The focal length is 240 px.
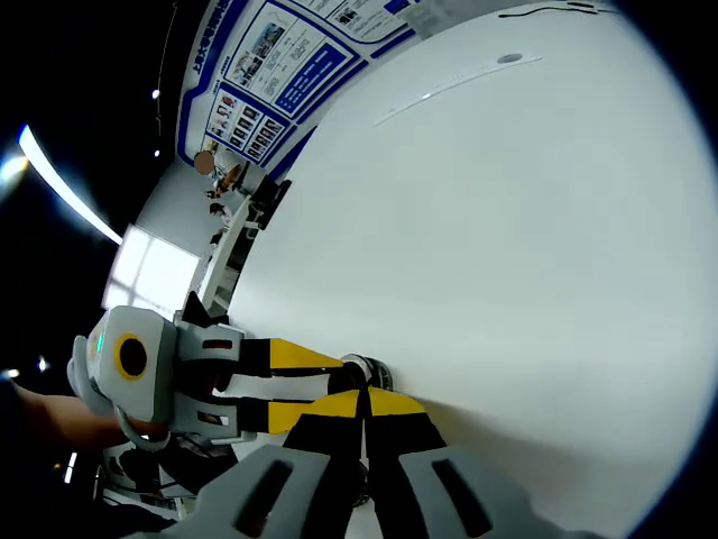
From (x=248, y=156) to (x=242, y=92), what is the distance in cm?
117.9

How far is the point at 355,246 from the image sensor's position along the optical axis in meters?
0.229

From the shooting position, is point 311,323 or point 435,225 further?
point 311,323

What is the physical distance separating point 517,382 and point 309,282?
23.1 centimetres

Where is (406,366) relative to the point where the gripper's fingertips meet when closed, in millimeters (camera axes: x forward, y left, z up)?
(10, -22, 8)

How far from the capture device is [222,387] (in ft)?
1.175

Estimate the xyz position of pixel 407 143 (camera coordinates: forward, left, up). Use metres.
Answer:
(0.241, -0.051, 0.156)

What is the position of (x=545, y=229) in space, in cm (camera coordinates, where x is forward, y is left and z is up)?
(10.1, -10.1, 2.7)

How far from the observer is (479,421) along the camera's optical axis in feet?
0.296

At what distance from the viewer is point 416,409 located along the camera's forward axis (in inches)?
3.38

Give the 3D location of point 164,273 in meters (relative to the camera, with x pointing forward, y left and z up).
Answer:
(2.971, 3.362, 0.078)

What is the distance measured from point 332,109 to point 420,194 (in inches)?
33.08

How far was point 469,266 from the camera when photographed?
0.132m

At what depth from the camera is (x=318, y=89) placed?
174.0cm

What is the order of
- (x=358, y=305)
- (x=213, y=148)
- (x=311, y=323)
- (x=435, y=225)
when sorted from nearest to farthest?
(x=435, y=225)
(x=358, y=305)
(x=311, y=323)
(x=213, y=148)

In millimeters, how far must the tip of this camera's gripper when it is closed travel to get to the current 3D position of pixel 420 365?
31

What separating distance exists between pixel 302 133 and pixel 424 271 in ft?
9.411

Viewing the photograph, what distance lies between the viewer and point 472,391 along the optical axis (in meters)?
0.100

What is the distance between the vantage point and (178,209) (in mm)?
3084

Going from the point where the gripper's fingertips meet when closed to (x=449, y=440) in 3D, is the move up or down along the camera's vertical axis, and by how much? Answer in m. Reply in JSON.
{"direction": "down", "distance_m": 0.022}

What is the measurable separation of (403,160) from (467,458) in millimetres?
257

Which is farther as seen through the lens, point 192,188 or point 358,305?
point 192,188

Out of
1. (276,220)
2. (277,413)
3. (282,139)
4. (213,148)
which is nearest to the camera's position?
(277,413)

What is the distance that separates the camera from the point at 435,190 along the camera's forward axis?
0.178 meters

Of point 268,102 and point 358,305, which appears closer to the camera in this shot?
point 358,305

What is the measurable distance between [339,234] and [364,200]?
0.154ft

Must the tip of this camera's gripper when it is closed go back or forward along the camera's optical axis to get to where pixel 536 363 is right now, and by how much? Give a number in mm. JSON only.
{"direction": "back", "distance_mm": 43}
